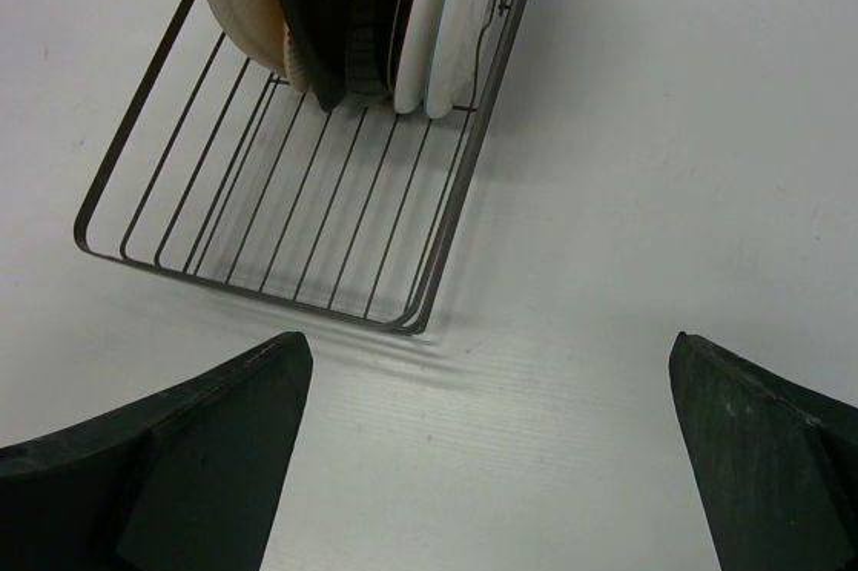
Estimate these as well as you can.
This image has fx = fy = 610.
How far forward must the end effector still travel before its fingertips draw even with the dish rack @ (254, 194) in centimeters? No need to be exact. Around 30 cm
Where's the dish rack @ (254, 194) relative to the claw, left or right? Left
